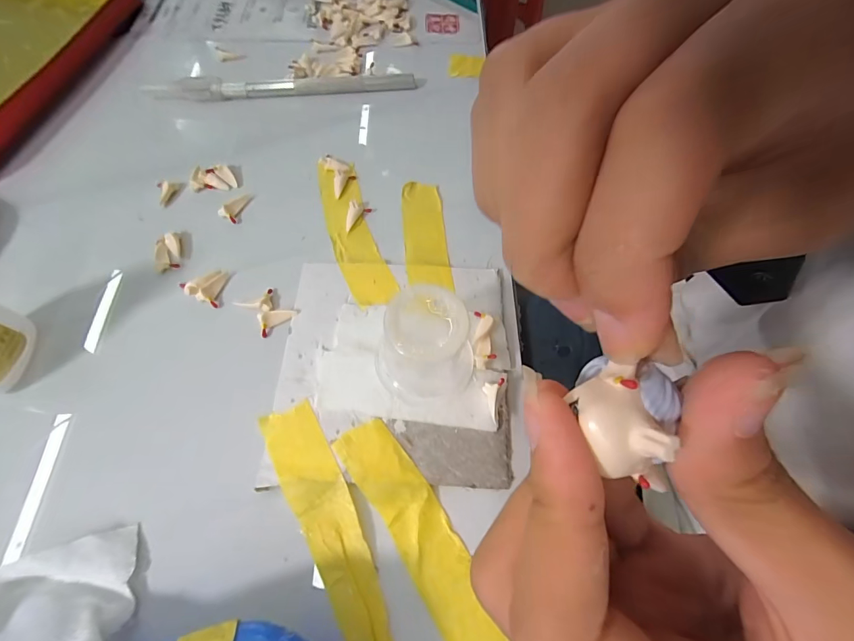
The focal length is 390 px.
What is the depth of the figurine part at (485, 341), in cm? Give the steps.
Edge pixels: (482, 313), (484, 369)
Actual span ≈ 2.3 cm
Span in the image = √((484 - 482)² + (369 - 313)²) = 56 px
Distance from the camera = focal length · actual span / span in the image = 390 · 2.3 / 56 = 16.0 cm
